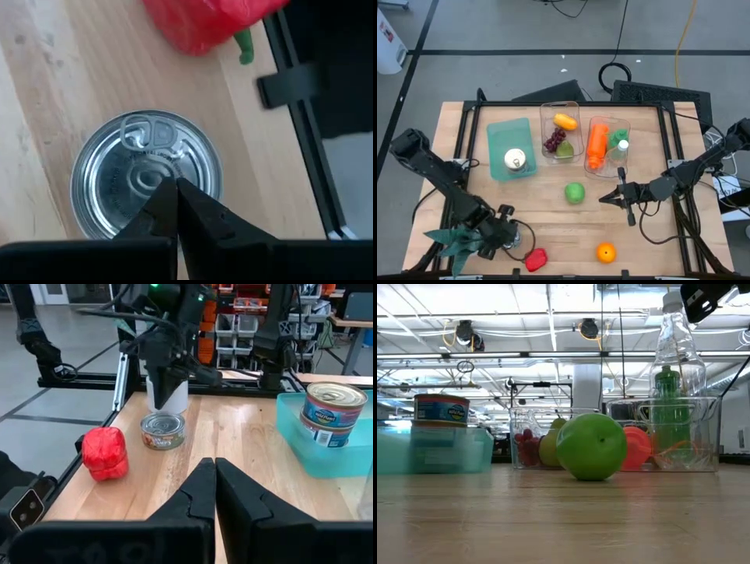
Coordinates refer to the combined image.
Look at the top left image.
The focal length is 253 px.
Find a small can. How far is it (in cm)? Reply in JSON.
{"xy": [146, 183], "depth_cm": 13.9}
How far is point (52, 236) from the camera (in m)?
0.17
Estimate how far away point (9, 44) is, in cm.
16.2
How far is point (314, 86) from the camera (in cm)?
19.4
